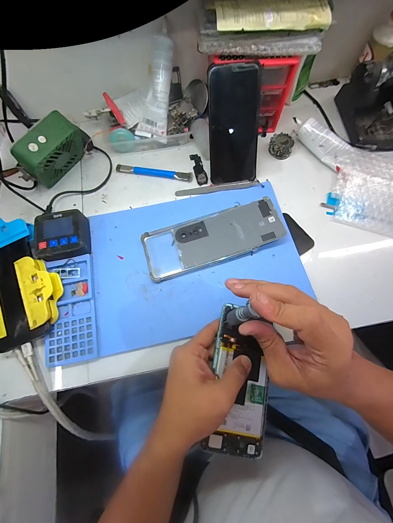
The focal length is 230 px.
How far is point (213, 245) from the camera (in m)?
0.353
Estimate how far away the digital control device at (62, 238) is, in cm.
35.7
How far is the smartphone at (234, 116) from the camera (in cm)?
36.7
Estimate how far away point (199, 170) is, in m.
0.422
